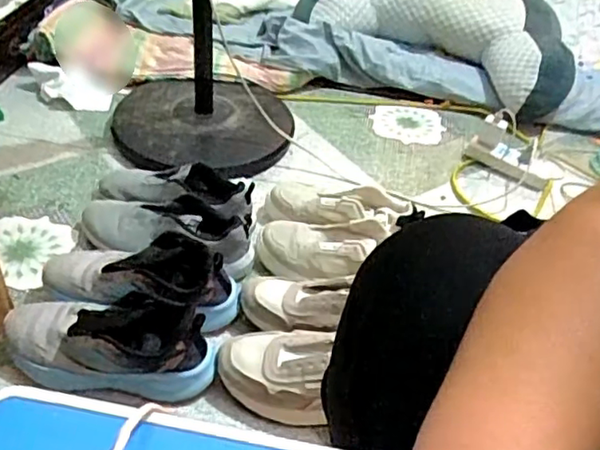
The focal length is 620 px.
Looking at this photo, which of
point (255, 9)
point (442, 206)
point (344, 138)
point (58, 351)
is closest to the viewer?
point (58, 351)

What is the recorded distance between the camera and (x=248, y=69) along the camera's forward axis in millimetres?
1398

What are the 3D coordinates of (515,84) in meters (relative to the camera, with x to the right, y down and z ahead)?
(0.455, -0.298, 1.311)

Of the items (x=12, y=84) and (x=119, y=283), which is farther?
(x=12, y=84)

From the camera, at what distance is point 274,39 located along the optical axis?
1434 mm

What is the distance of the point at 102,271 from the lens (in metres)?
0.871

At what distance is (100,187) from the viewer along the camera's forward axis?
1.118 meters

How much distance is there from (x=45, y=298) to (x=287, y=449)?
683mm

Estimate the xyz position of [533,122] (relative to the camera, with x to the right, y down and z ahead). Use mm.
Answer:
(495, -217, 1314)

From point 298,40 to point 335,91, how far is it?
142 millimetres

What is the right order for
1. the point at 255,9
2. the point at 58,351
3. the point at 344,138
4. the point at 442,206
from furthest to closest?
the point at 255,9 > the point at 344,138 > the point at 442,206 > the point at 58,351

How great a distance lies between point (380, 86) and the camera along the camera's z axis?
142.2cm

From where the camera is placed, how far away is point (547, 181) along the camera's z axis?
1.197 meters

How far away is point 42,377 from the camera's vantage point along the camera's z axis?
0.802 meters

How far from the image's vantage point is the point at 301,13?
1.467 metres

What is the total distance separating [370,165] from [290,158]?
16.7cm

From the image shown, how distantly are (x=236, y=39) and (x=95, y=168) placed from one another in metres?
0.509

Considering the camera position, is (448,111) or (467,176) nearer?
(467,176)

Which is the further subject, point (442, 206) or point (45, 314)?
point (442, 206)

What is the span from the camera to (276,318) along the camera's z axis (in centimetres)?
86.6

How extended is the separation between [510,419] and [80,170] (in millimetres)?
1076

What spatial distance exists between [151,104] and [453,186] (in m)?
0.633

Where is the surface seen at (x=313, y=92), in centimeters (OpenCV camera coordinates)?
(3.0, -29.9, 140.4)
